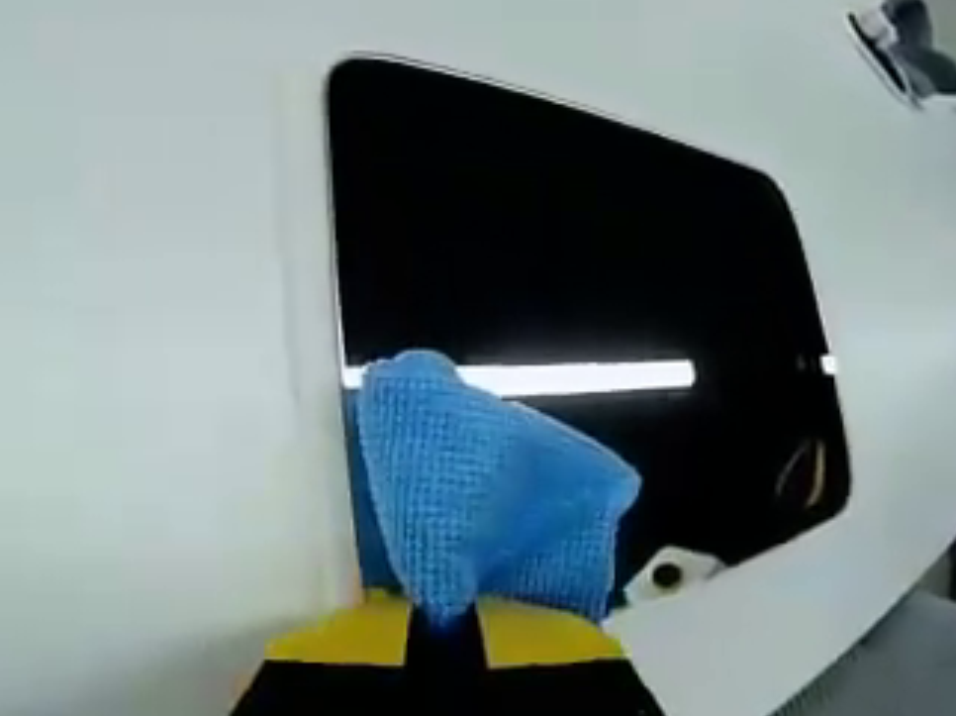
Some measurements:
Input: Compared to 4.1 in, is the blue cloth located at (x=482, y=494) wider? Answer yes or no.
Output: no
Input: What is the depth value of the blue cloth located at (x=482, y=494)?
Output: 4.7 in.
